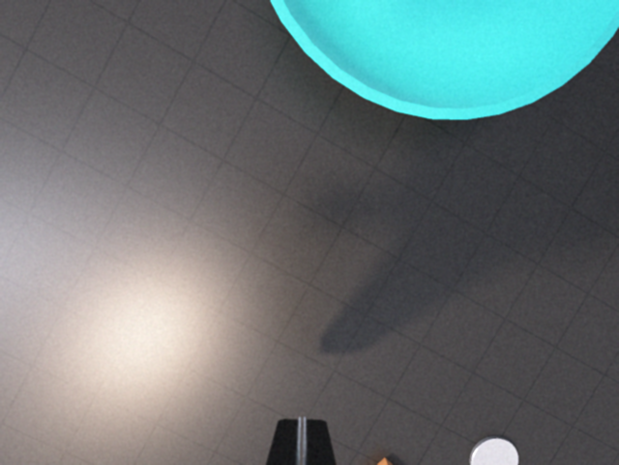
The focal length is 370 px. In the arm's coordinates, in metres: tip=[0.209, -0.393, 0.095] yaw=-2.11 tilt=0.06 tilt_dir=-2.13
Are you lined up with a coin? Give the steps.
Coin: pixel (494, 452)
Where the gripper would land: (298, 376)
Offset right in the image ≈ 0.081 m
Offset up in the image ≈ -0.032 m
Image right, in the arm's axes = (cos(yaw), sin(yaw)) = (cos(-2.11), sin(-2.11)) = (-0.513, -0.858)
Image up, in the arm's axes = (-sin(yaw), cos(yaw)) = (0.858, -0.513)
Move = offset right × image right + offset up × image up = 0.081 × (-0.513, -0.858) + (-0.032) × (0.858, -0.513) = (-0.069, -0.053) m
New position = tip + move = (0.209, -0.393) + (-0.069, -0.053) = (0.140, -0.446) m
Length of the move = √((-0.069)² + (-0.053)²) = 0.087 m
Lined up (within 0.02 m)? 0.087 ≥ 0.02, so no
